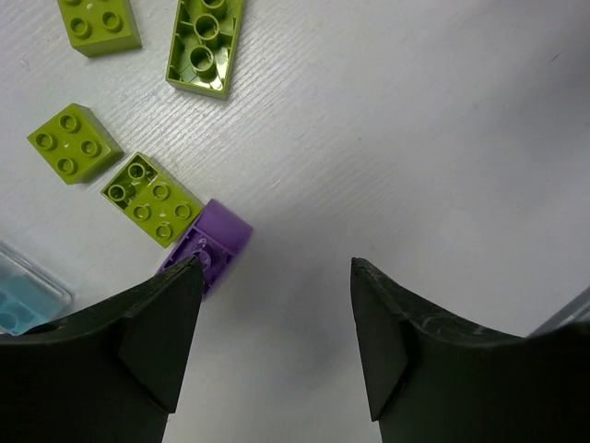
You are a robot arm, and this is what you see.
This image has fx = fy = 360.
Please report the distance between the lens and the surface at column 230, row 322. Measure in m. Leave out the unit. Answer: 0.242
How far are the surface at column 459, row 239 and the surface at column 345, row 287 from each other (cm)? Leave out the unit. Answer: 8.7
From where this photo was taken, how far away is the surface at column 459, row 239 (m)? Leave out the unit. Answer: 0.250
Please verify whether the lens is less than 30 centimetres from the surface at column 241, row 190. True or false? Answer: true
